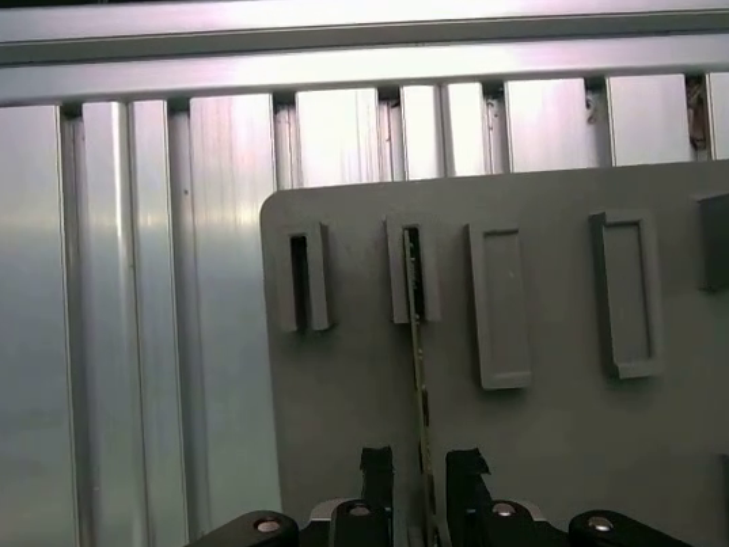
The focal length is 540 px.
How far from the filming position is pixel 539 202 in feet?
0.63

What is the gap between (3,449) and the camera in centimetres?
20.3

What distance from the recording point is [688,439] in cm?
19.1

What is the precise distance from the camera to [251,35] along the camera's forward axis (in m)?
0.20

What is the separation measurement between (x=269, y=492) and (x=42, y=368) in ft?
0.31

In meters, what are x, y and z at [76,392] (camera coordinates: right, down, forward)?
(-0.107, 0.044, 0.204)

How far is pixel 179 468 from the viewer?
0.20 m

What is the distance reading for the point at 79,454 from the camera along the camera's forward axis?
203mm

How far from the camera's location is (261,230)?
19.8cm

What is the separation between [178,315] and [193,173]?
0.05 meters

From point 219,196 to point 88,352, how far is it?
0.250 feet

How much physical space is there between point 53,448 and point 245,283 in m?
0.09

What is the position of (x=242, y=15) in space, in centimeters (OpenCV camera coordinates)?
(-4.6, -9.8, 20.4)

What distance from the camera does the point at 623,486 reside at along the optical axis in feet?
0.63

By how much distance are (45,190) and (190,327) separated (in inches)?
2.96

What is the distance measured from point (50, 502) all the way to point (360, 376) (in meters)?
0.12

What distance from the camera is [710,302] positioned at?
19.2 cm

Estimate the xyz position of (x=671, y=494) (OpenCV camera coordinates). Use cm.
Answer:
(11.2, 8.1, 19.1)
